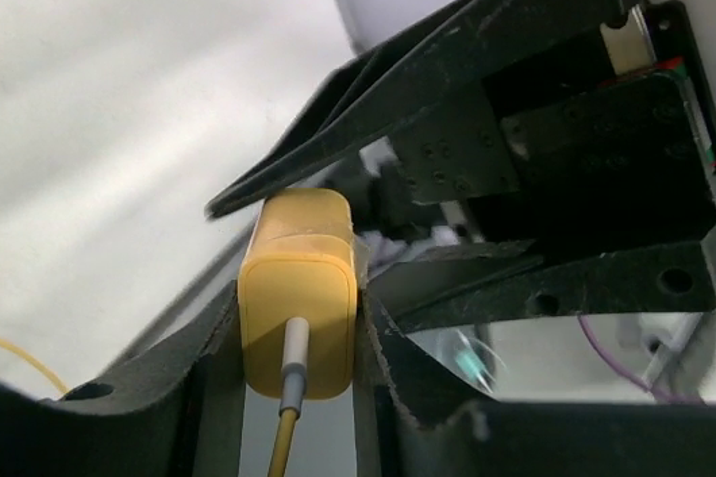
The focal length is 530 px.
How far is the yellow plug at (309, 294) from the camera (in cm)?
12.7
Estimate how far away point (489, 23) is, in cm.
13.1
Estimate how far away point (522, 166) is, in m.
0.163
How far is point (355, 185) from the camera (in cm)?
47.6
